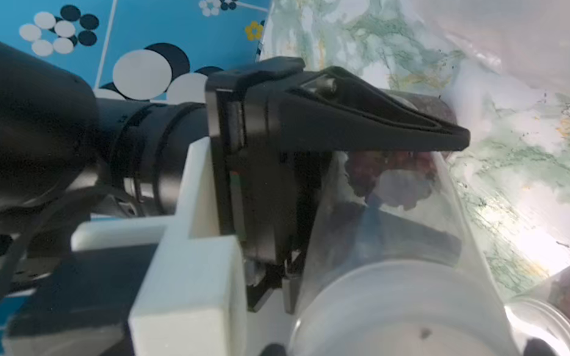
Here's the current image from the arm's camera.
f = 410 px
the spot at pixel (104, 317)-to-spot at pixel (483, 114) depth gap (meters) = 0.20
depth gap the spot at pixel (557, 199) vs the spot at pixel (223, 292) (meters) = 0.16
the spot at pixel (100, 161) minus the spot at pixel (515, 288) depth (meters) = -0.08
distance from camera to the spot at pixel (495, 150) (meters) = 0.30
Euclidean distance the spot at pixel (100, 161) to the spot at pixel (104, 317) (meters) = 0.12
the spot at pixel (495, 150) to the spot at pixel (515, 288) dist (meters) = 0.10
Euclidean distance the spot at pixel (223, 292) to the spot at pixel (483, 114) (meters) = 0.28
